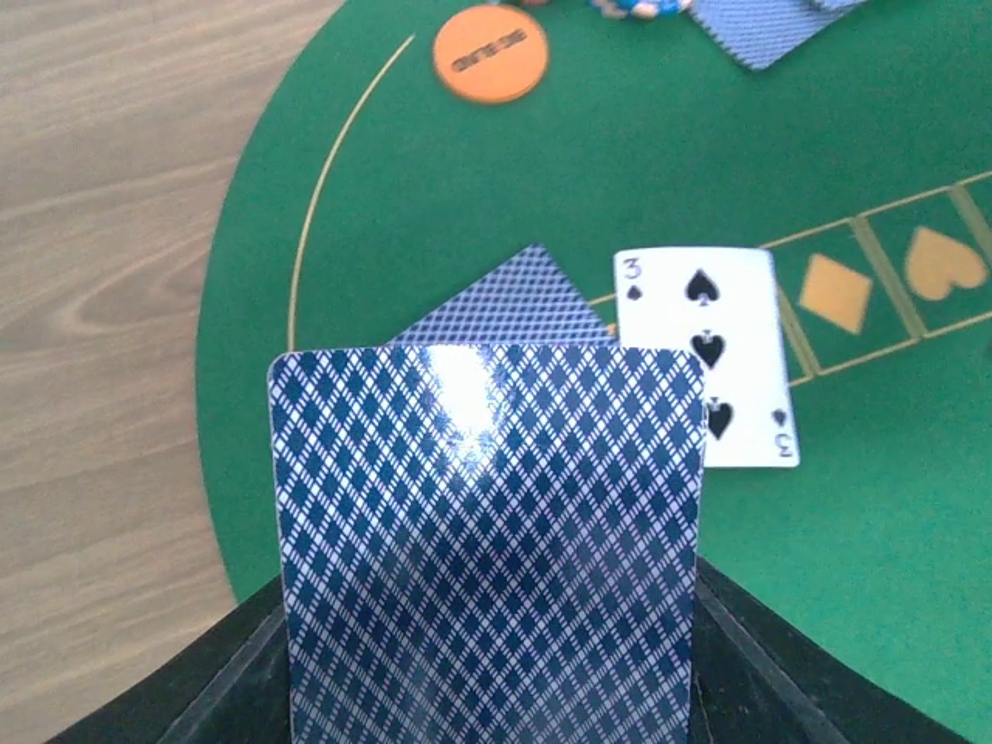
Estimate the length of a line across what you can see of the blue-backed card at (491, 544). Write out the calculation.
Actual size ~ 5.4 cm
Opposite edges: (281, 544), (696, 544)
Apparent size = 696 - 281 = 415 px
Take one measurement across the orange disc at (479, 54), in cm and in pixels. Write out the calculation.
Actual size ~ 4.8 cm
Opposite edges: (434, 54), (547, 54)
Apparent size = 547 - 434 = 113 px
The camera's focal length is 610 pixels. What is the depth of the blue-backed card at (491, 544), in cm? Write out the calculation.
Distance = focal length * actual size / apparent size = 610 * 5.4 / 415 = 7.9 cm
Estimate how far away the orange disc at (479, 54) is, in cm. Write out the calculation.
Distance = focal length * actual size / apparent size = 610 * 4.8 / 113 = 25.9 cm
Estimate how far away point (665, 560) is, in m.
0.081
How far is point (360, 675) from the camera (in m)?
0.082
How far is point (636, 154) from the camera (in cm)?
25.0
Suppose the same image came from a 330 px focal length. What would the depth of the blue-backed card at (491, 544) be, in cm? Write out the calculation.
Distance = focal length * actual size / apparent size = 330 * 5.4 / 415 = 4.3 cm
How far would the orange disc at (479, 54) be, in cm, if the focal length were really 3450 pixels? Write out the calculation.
Distance = focal length * actual size / apparent size = 3450 * 4.8 / 113 = 146.5 cm
